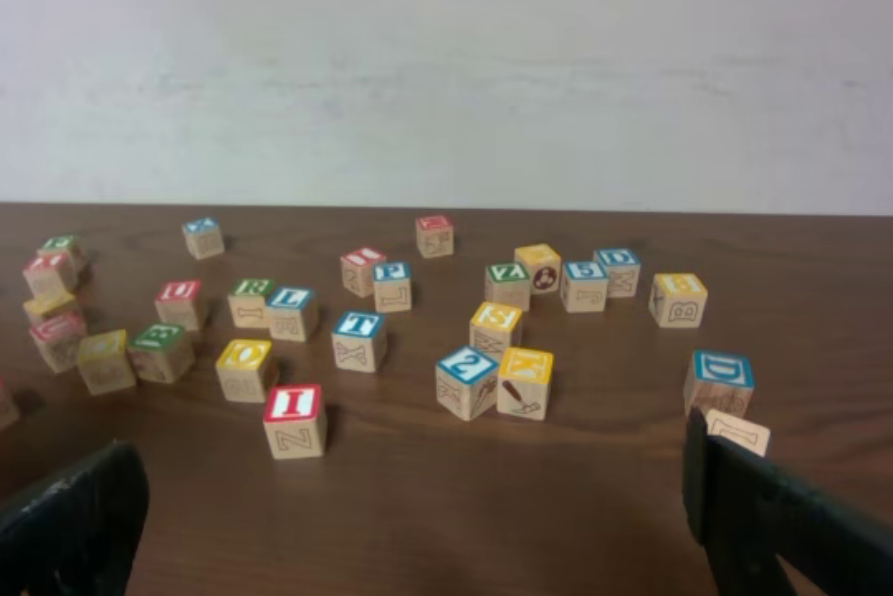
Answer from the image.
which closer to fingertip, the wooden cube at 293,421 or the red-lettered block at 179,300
wooden cube
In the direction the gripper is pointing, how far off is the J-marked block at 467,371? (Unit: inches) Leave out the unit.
8.0
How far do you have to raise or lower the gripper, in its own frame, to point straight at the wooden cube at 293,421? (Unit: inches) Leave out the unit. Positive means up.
-4.5
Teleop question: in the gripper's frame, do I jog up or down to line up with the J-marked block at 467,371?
down
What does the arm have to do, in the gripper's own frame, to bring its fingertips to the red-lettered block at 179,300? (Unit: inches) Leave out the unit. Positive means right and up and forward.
-7.2, -4.1, 11.9
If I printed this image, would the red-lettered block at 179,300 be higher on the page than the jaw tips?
yes
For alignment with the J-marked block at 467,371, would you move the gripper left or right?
right
